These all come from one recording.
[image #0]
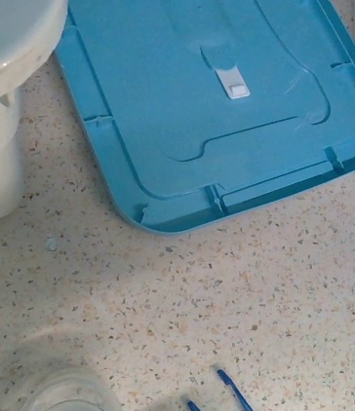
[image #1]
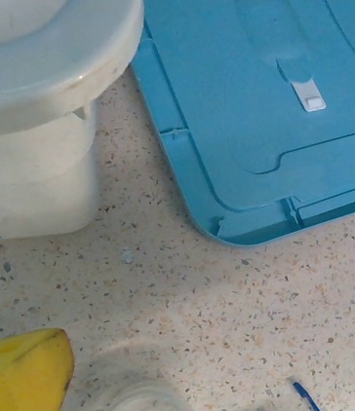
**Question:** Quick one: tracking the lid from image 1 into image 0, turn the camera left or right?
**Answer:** left

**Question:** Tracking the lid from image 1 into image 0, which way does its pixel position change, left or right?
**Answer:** left

